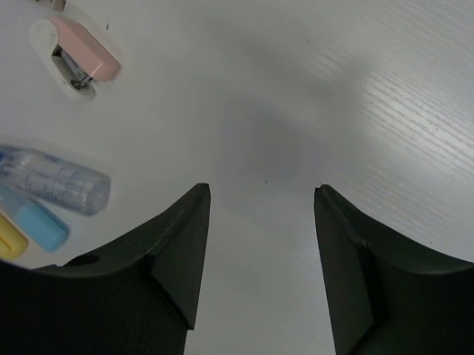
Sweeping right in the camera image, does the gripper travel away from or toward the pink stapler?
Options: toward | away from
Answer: away from
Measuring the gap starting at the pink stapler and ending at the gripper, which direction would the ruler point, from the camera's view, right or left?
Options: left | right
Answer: right
